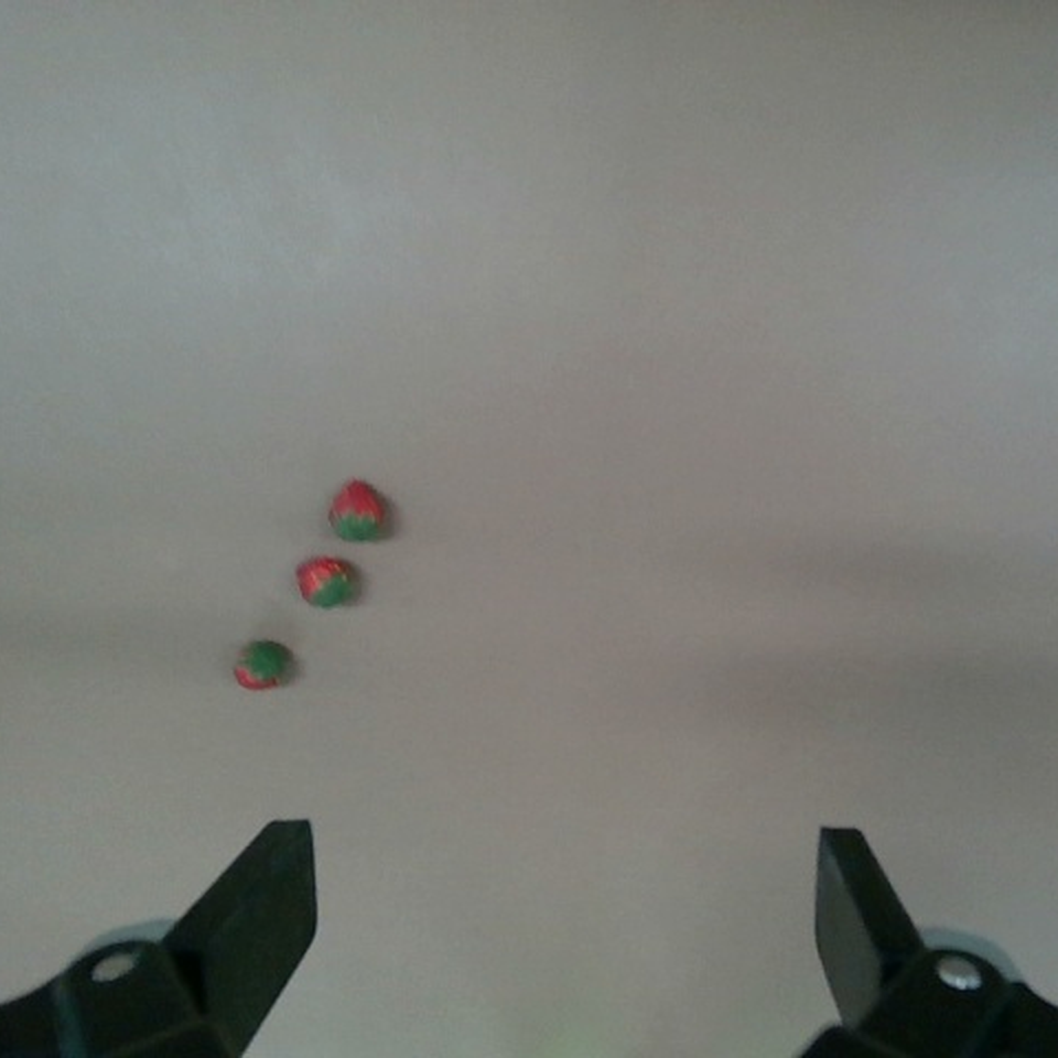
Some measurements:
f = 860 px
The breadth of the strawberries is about 37 millimetres.
